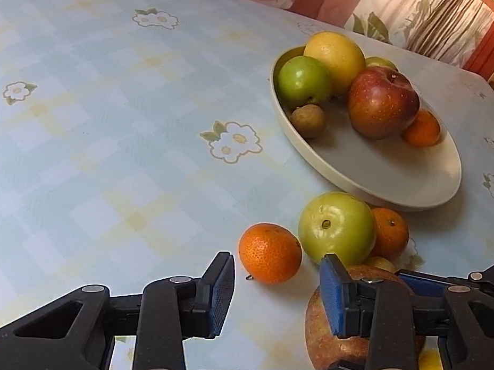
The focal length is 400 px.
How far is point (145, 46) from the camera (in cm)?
32.0
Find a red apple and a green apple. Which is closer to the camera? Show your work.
Red apple: pixel (382, 97), depth ≈ 30.5 cm
Green apple: pixel (337, 224), depth ≈ 22.3 cm
Comparison: 22.3 < 30.5
Closer to the camera: green apple
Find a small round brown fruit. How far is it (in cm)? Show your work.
Position in the image: (308, 119)
Edge pixels: (302, 106), (317, 136)
Size in pixels = √((317 - 302)² + (136 - 106)²) = 34 px
Real size ≈ 2.6 cm
Depth = focal length · real size / size in pixels = 400 · 2.6 / 34 = 30.6 cm
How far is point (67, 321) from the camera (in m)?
0.08
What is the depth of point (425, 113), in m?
0.36
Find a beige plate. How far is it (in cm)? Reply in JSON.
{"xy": [393, 174], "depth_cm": 33.1}
